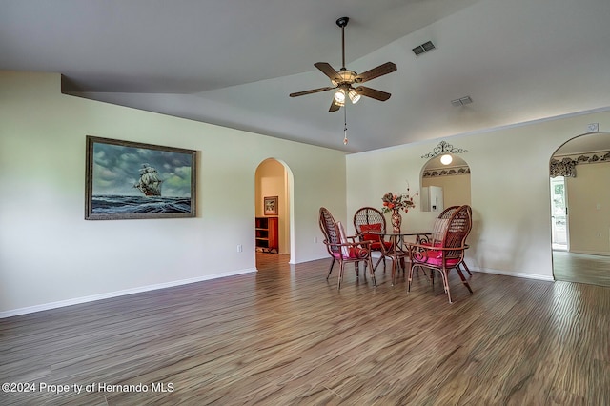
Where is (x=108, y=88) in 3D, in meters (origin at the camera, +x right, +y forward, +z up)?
(-2.91, 4.20, 1.70)

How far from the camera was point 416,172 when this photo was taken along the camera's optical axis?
6.12 m

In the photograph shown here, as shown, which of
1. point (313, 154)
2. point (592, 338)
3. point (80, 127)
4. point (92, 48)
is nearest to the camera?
point (592, 338)

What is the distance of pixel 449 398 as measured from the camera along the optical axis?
176 cm

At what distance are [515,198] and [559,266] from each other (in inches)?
80.9

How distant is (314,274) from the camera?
206 inches

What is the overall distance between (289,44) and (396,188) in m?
4.06

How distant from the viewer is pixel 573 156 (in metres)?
7.38

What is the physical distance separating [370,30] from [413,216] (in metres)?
3.90

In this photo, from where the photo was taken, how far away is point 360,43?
4051mm

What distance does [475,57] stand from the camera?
15.1 ft

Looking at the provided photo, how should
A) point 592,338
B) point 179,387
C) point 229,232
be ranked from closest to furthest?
point 179,387
point 592,338
point 229,232

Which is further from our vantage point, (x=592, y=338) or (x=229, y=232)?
(x=229, y=232)

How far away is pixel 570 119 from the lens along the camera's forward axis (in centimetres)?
441

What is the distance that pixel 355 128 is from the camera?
723 centimetres

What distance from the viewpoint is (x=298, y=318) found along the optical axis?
122 inches

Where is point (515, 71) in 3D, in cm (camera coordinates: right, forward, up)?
(349, 471, 219)

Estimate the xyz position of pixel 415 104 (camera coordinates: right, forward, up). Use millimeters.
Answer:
(2328, 6008, 2086)

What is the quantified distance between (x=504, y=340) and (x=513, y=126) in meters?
3.98

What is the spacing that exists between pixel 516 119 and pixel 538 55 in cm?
167

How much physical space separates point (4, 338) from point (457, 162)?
9.78m

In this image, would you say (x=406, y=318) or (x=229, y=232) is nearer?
(x=406, y=318)

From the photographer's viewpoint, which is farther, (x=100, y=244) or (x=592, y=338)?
(x=100, y=244)
